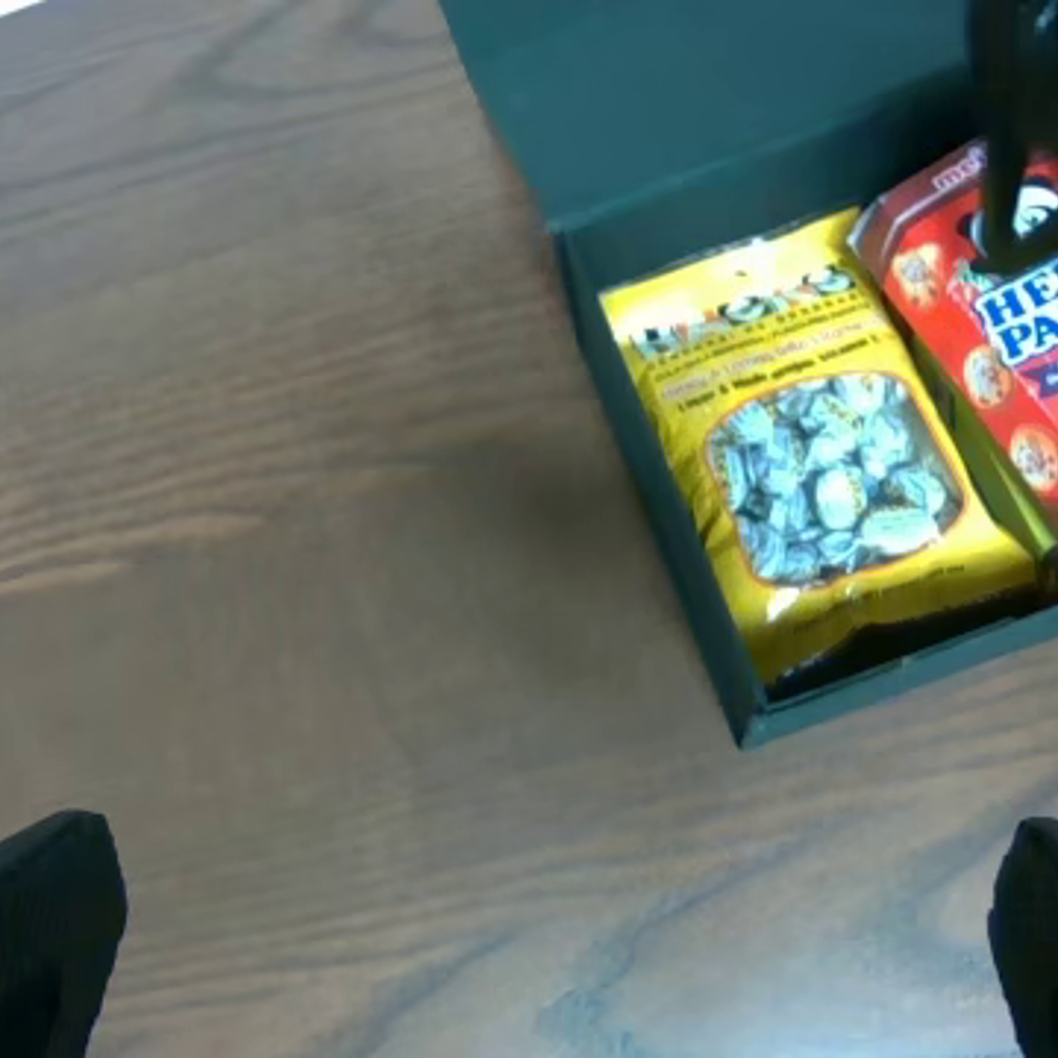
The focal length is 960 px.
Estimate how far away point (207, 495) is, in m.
0.414
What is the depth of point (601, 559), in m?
0.378
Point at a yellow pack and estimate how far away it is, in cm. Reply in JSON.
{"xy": [856, 542], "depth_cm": 33.4}
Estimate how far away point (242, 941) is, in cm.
35.3
